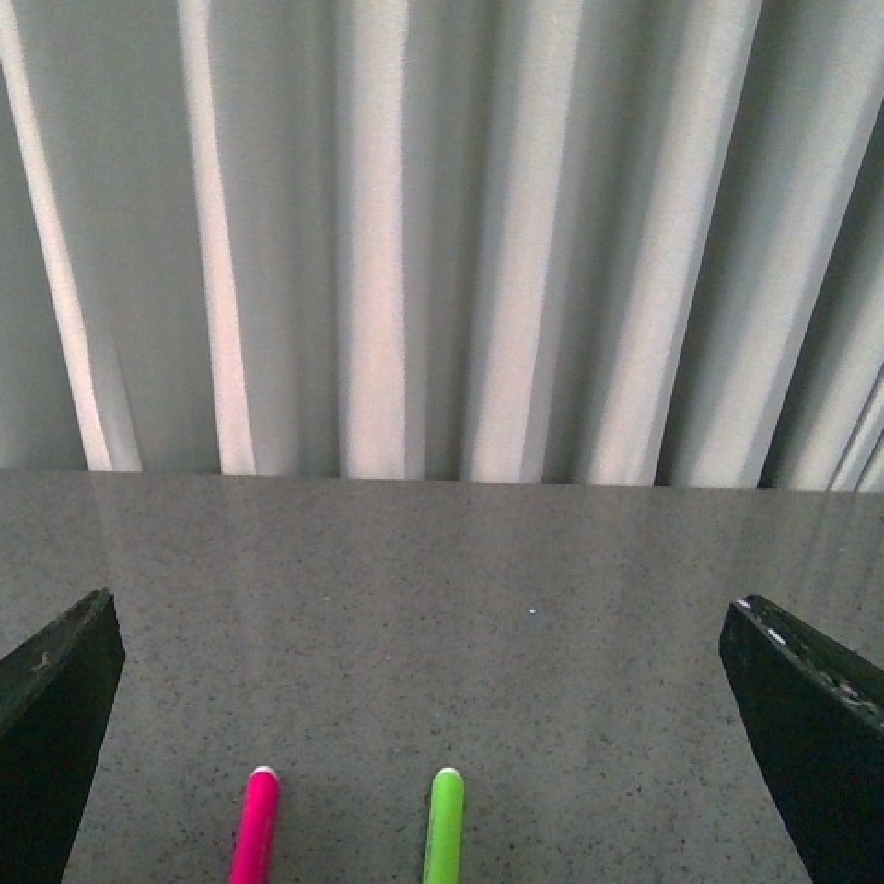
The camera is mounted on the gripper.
> To push the pink pen at (256, 833) toward the gripper, which side of it should your hand go on, right or left, as seen from the camera?
left
> After rotating the picture half a turn, is the pink pen at (256, 833) on the left or right of the green marker at (444, 833)?
right
